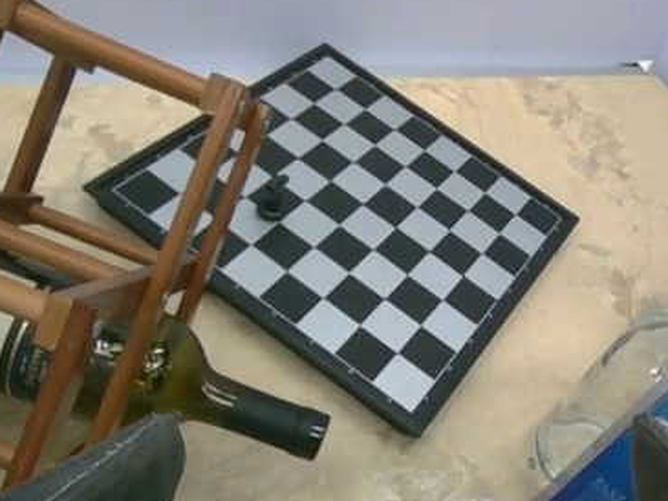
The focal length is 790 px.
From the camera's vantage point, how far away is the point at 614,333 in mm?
692

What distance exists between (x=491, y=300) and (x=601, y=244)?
0.602ft

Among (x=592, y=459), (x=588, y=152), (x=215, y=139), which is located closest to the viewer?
(x=215, y=139)

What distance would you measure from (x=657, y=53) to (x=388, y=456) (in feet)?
2.455

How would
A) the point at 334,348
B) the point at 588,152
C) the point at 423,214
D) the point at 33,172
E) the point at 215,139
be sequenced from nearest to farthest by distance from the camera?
the point at 215,139 → the point at 33,172 → the point at 334,348 → the point at 423,214 → the point at 588,152

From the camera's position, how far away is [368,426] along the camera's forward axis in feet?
1.879

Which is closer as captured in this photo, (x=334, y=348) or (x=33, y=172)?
(x=33, y=172)

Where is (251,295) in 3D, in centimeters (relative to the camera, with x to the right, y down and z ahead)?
(-5.9, 3.4, 60.1)

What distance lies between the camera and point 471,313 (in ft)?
2.099

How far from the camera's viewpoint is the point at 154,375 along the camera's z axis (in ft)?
1.451

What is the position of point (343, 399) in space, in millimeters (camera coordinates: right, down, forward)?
(8, 111, 583)

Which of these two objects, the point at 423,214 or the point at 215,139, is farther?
the point at 423,214

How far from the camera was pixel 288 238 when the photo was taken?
645 mm

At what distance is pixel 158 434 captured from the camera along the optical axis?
139mm

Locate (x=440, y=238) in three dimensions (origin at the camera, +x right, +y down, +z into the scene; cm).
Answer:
(9.5, -1.0, 68.8)

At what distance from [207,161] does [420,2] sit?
503 mm

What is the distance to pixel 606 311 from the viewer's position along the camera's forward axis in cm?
70.8

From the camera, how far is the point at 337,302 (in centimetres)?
61.5

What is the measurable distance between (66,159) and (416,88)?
0.365 meters

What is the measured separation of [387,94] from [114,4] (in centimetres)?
25.8

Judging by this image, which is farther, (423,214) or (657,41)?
(657,41)

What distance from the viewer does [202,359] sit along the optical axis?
46.4 cm

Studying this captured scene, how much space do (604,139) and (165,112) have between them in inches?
19.07
